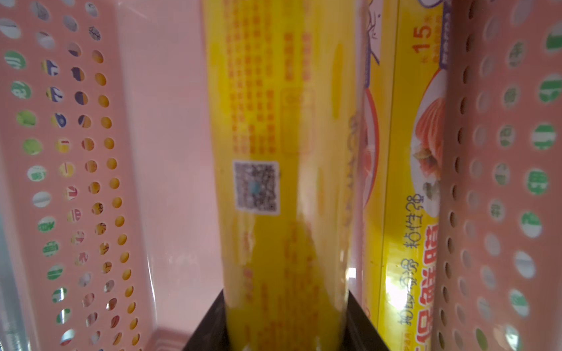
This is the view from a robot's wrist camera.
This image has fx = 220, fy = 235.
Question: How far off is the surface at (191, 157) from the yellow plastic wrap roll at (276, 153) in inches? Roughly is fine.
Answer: 6

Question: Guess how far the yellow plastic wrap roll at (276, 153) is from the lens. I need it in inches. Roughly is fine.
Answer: 2

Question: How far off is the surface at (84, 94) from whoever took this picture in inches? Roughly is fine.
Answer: 6

